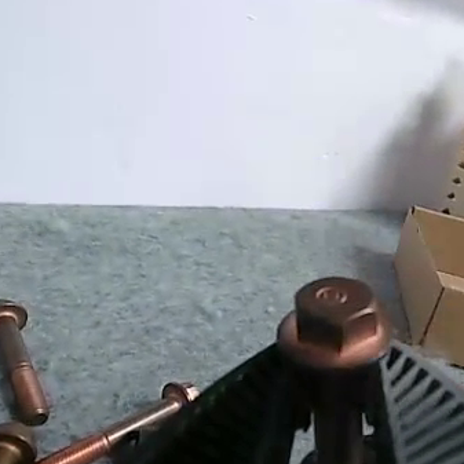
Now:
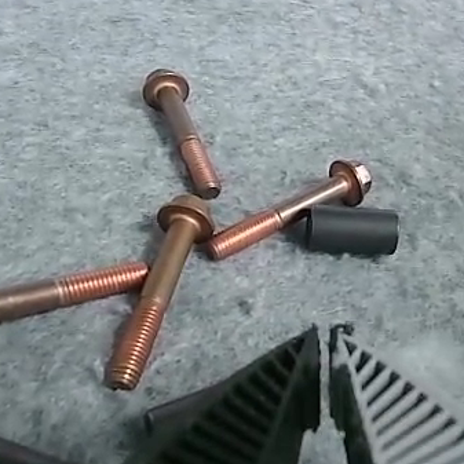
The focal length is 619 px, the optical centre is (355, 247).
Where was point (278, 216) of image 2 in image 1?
[106, 440]
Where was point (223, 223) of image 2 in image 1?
[47, 450]
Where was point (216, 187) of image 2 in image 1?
[44, 414]
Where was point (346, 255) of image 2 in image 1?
out of view
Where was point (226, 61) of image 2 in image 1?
[69, 290]
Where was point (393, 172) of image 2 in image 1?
hidden
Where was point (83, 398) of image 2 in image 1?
out of view
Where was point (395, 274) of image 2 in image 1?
out of view
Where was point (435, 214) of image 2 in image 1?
hidden
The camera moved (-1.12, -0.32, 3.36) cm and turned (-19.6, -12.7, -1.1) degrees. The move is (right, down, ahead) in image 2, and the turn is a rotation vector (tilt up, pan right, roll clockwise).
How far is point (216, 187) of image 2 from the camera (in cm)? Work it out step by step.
Match in image 1: (44, 414)
Lens distortion: small
Without the rotation = (44, 414) rotated by (19.6, 12.7, 1.1) degrees = (207, 189)
Disparity in x = 207 − 216 = -9 px, too small to triangulate
Depth by eye ≈ 24.6 cm
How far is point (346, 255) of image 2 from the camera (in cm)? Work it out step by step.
Match in image 1: out of view, so can't triangulate
Depth by eye ≈ 24.0 cm
